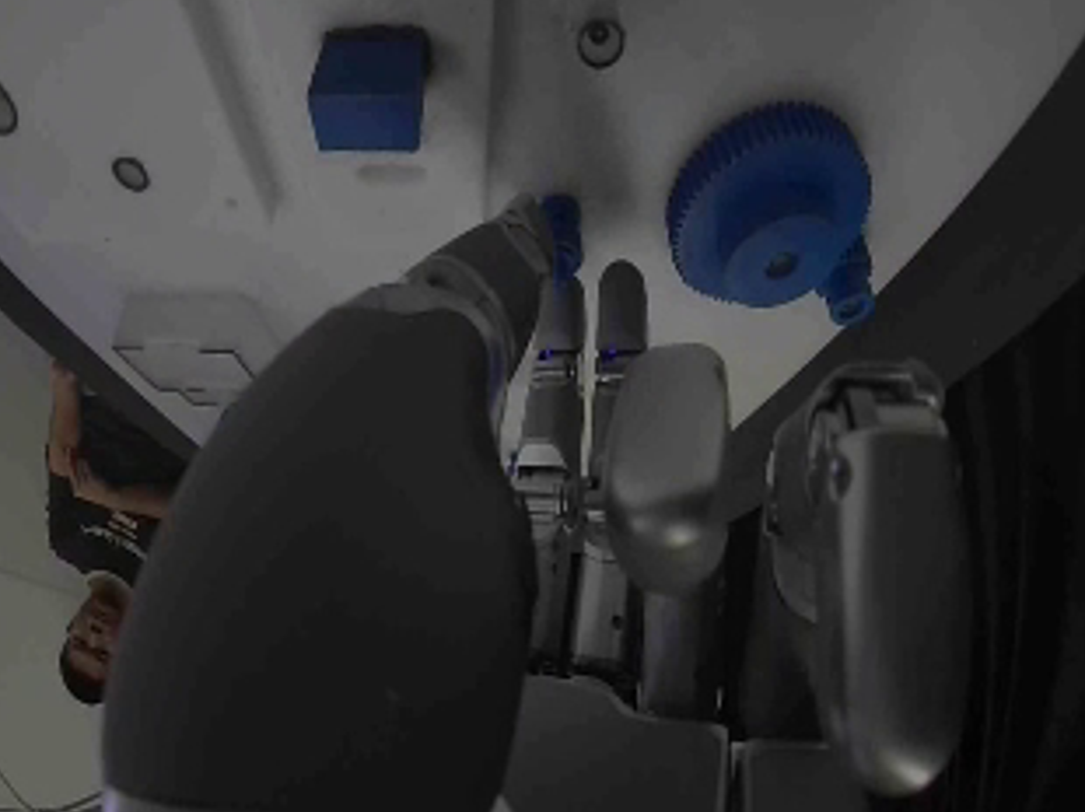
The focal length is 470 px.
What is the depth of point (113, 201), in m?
0.12
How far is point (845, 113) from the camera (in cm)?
9.1
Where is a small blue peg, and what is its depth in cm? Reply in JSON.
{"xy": [554, 215], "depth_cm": 12.7}
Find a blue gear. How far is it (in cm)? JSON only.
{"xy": [768, 204], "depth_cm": 9.8}
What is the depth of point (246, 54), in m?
0.10
